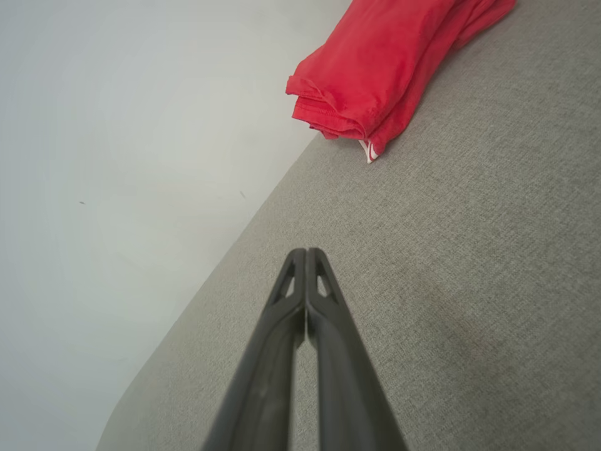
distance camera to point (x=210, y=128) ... 22 inches
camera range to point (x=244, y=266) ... 17 inches
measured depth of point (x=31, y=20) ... 18 inches
